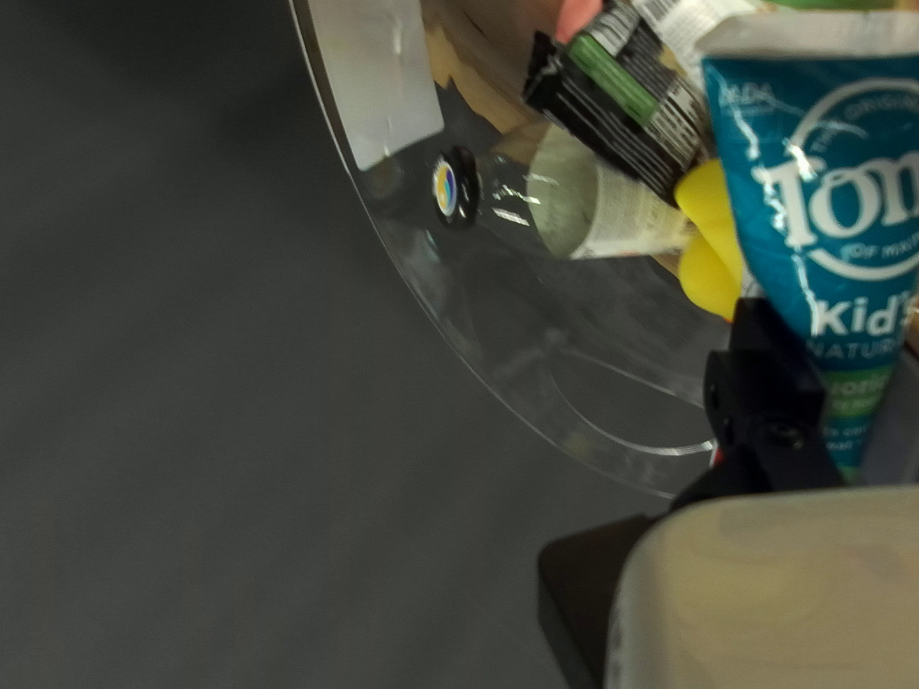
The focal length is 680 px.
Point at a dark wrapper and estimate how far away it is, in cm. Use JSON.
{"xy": [626, 96], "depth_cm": 32.9}
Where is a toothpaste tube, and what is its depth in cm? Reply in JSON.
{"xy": [875, 178], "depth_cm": 10.8}
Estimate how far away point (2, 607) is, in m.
0.362
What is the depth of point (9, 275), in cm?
42.0
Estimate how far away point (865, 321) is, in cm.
12.4
